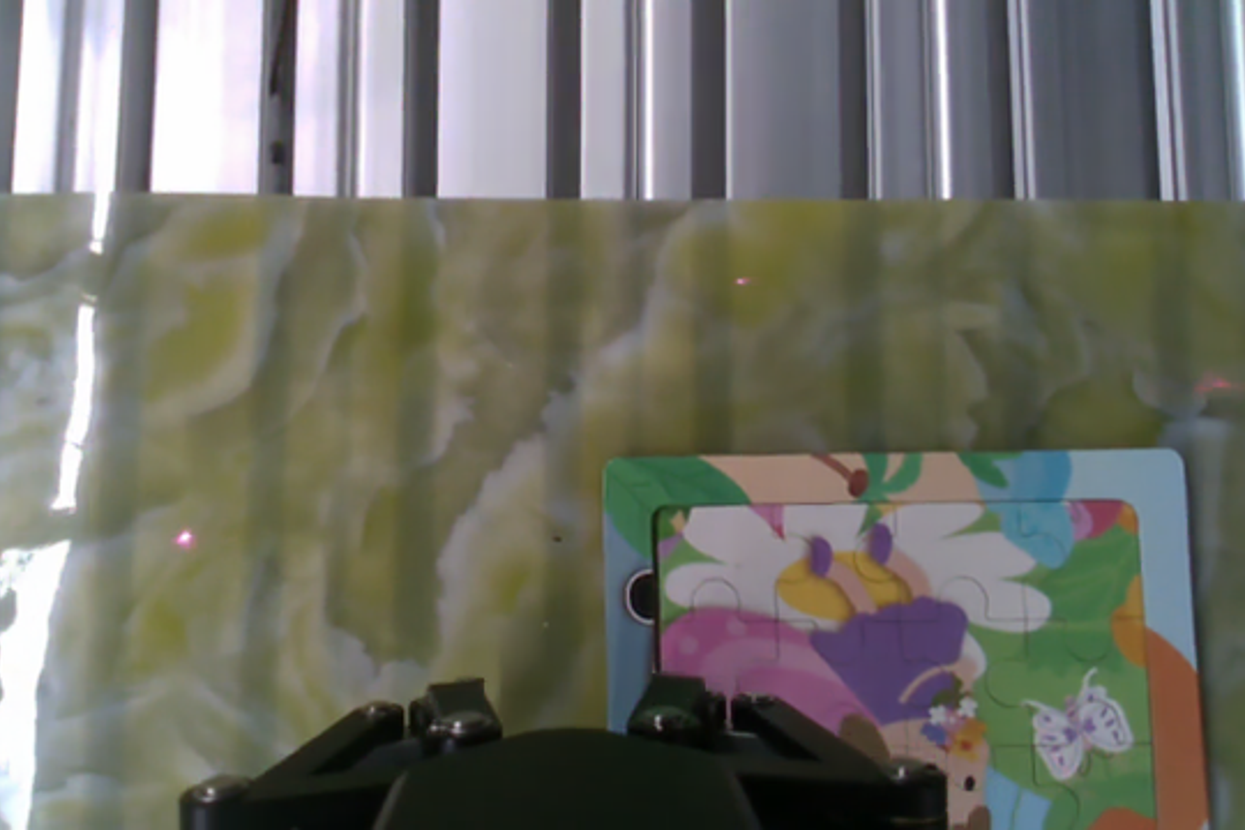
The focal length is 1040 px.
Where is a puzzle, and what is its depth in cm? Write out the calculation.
Pixel: (904, 635)
Opposite edges: (609, 647), (1190, 638)
Size in the image = √((1190 - 609)² + (647 - 638)²) = 581 px
Actual size ≈ 14.5 cm
Depth = focal length · actual size / size in the image = 1040 · 14.5 / 581 = 26.0 cm
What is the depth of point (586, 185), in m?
0.286
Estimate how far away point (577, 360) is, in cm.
27.8
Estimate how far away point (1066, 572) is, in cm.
26.2
